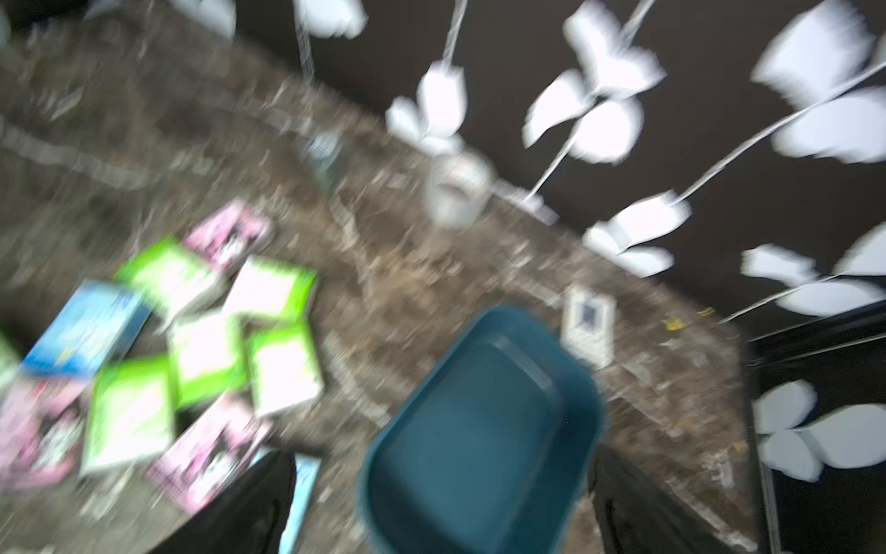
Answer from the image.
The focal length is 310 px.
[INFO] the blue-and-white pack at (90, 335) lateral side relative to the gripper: Left
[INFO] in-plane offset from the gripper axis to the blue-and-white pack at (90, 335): Left: 11.9 inches / down: 2.7 inches
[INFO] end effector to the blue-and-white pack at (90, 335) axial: 6.1 inches
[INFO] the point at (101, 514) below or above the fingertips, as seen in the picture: Below
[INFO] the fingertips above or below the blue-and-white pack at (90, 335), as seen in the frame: Below
